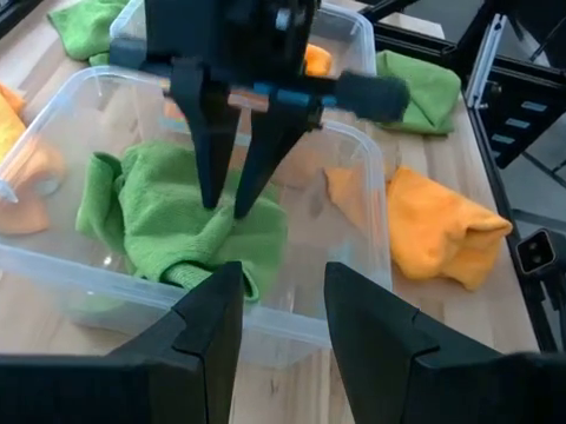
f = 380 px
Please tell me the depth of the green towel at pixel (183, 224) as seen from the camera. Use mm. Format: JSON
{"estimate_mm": 267}

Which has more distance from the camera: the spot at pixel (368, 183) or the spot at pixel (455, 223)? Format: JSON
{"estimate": "spot at pixel (455, 223)"}

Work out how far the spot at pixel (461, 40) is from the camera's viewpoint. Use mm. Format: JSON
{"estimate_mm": 708}

